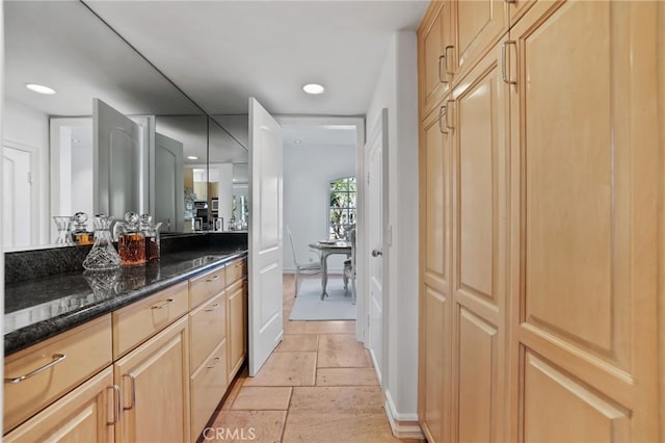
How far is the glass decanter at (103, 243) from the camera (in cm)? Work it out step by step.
Edge pixels: (101, 214), (101, 271)
Physical span ≈ 25.8 cm
Span in the image = 271 - 214 = 57 px
Focal length ≈ 330 px
Distance = focal length × physical span / span in the image = 330 × 25.8 / 57 = 149.4 cm
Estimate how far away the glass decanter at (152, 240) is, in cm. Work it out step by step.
Edge pixels: (147, 214), (149, 261)
Physical span ≈ 27.6 cm
Span in the image = √((149 - 147)² + (261 - 214)²) = 47 px
Distance = focal length × physical span / span in the image = 330 × 27.6 / 47 = 193.8 cm
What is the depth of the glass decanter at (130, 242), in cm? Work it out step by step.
Edge pixels: (130, 212), (132, 265)
Physical span ≈ 28.0 cm
Span in the image = √((132 - 130)² + (265 - 212)²) = 53 px
Distance = focal length × physical span / span in the image = 330 × 28.0 / 53 = 174.3 cm
